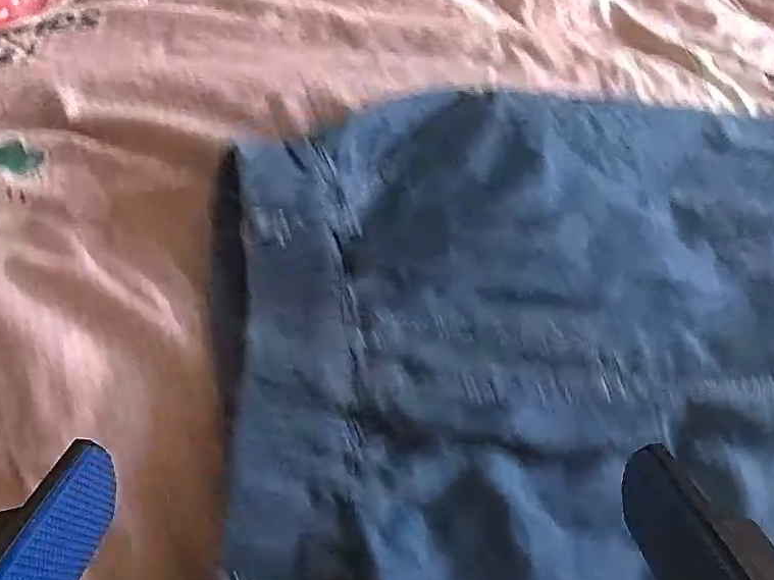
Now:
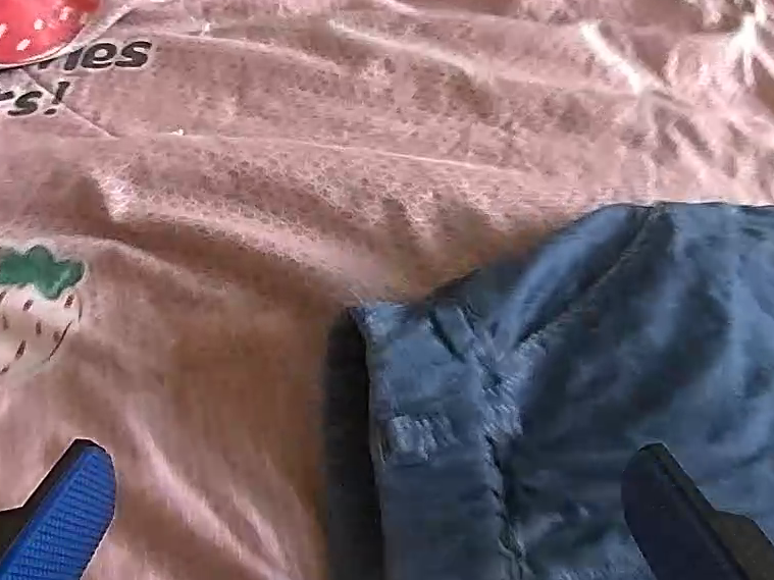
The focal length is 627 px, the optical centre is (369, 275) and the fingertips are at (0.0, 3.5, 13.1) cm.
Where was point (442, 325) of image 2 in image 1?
[294, 150]
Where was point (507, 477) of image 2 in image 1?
[346, 256]
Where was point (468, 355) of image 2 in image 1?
[313, 169]
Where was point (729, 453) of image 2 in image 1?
[543, 248]
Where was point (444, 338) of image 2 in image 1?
[295, 158]
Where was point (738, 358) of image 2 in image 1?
[554, 187]
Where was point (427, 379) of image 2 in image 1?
[281, 182]
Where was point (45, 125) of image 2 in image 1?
[19, 66]
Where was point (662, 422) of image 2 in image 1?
[478, 223]
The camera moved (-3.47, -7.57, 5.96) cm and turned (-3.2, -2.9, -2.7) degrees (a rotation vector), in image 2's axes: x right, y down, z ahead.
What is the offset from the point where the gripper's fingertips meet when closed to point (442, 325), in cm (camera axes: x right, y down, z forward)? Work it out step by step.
Match in image 1: (294, 150)
Lens distortion: small
With the camera's turn undone = (294, 150) rotated by (3.2, 2.9, 2.7) degrees = (332, 111)
Disparity in y = 111 - 325 = -214 px
Pixels from centre = 111 - 275 = -164 px
Depth = (focal length × move down - pixels from centre × move ahead) / disparity = (627 × (-7.57) - (-164) × 5.96) / (-214) = (-4746.39 - (-977.44)) / (-214) = -3768.95 / (-214) = 17.6 cm
Right of the camera = (x - centre x) × depth / focal length = (442 - 369) × 17.6 / 627 = 2.0 cm
Down from the camera = (y - centre y) × depth / focal length = (325 - 275) × 17.6 / 627 = 1.4 cm
Offset = (right, down, depth) - fingertips = (2.0, 1.4, 17.6) - (0.0, 3.5, 13.1) = (2.0, -2.1, 4.5) cm
Is that point where the fingertips would close? no
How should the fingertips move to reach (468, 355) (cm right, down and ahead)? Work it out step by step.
Match in image 1: (313, 169)
Lens distortion: small
With the camera's turn undone = (313, 169) rotated by (3.2, 2.9, 2.7) degrees = (350, 131)
Disparity in y = 131 - 355 = -224 px
Pixels from centre = 131 - 275 = -144 px
Depth = (focal length × move down - pixels from centre × move ahead) / disparity = (627 × (-7.57) - (-144) × 5.96) / (-224) = (-4746.39 - (-858.24)) / (-224) = -3888.15 / (-224) = 17.4 cm
Right of the camera = (x - centre x) × depth / focal length = (468 - 369) × 17.4 / 627 = 2.7 cm
Down from the camera = (y - centre y) × depth / focal length = (355 - 275) × 17.4 / 627 = 2.2 cm
Offset = (right, down, depth) - fingertips = (2.7, 2.2, 17.4) - (0.0, 3.5, 13.1) = (2.7, -1.3, 4.3) cm
Is that point where the fingertips would close? no
